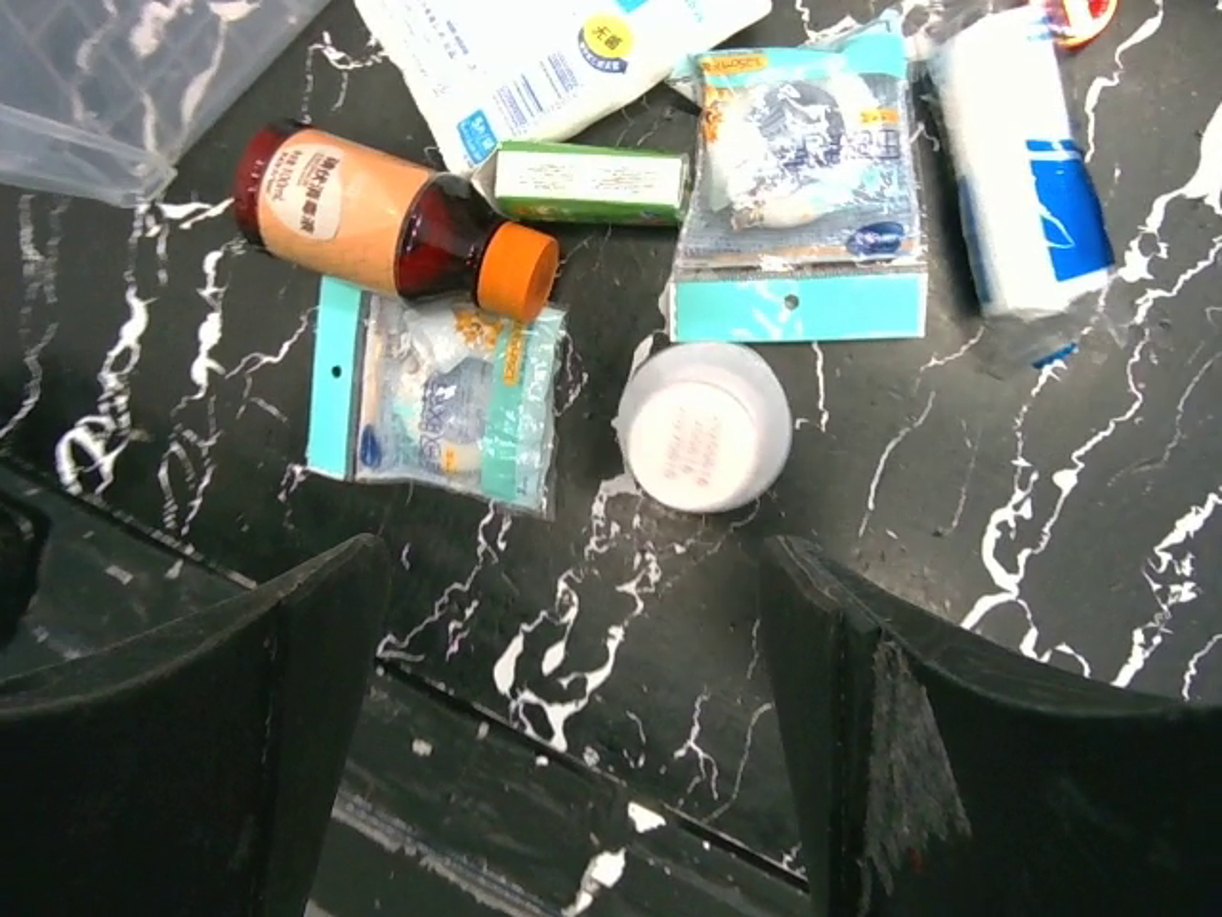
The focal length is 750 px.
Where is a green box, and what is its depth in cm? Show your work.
Position in the image: (562, 182)
Opposite edges: (494, 178), (687, 190)
Size in the image = sqrt((687 - 494)^2 + (190 - 178)^2) = 193 px
Actual size: about 5.8 cm
Depth = focal length * actual size / size in the image = 750 * 5.8 / 193 = 22.5 cm
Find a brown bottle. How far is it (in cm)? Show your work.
Position in the image: (396, 228)
Opposite edges: (374, 290), (415, 165)
Size in the image = sqrt((415 - 374)^2 + (290 - 165)^2) = 132 px
Actual size: about 4.0 cm
Depth = focal length * actual size / size in the image = 750 * 4.0 / 132 = 22.7 cm
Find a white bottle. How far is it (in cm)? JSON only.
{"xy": [707, 421], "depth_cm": 16.2}
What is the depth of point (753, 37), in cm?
23.8
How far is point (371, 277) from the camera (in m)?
0.234
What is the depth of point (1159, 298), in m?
0.231
